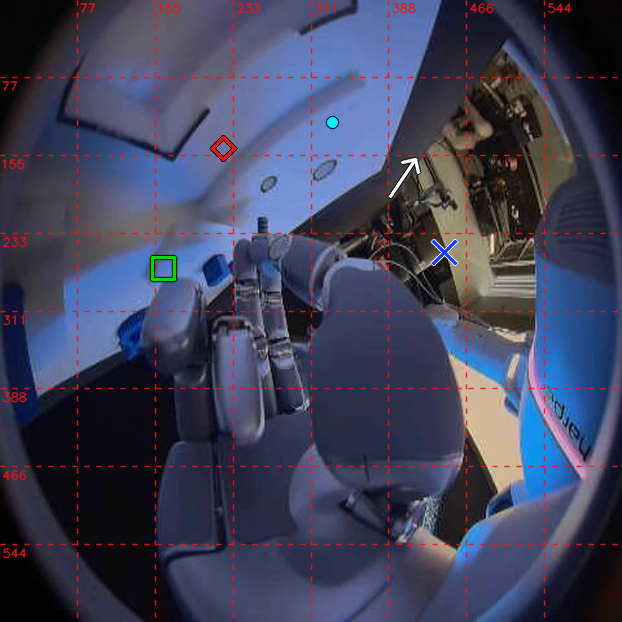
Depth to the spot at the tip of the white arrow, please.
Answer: Around 227 mm
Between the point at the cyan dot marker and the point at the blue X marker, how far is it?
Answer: Around 1669 mm
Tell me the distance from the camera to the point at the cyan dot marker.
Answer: Around 80 mm
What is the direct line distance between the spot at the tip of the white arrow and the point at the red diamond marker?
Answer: Around 317 mm
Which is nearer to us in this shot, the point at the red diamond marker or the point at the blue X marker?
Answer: The point at the red diamond marker
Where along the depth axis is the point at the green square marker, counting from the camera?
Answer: Around 108 mm
